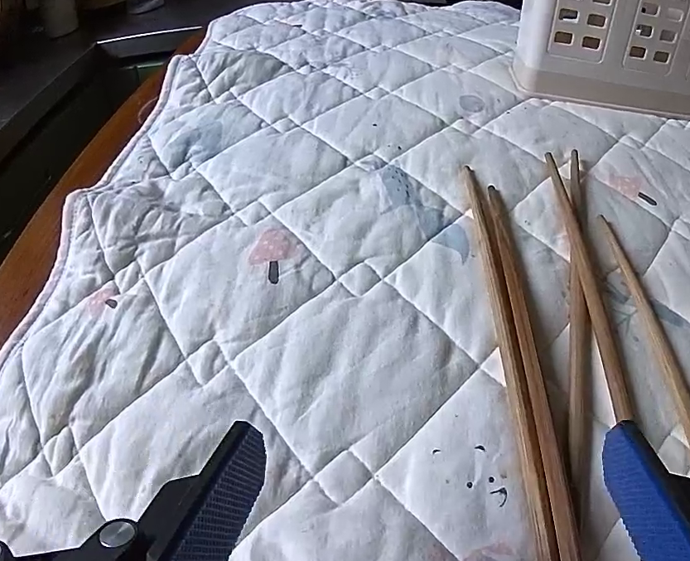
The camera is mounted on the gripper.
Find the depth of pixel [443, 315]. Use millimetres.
218
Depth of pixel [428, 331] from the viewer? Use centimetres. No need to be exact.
21
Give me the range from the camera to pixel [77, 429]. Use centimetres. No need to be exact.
19
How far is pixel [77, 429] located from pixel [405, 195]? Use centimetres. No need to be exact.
20
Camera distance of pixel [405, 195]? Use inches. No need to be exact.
11
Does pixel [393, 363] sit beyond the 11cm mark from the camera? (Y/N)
Y.
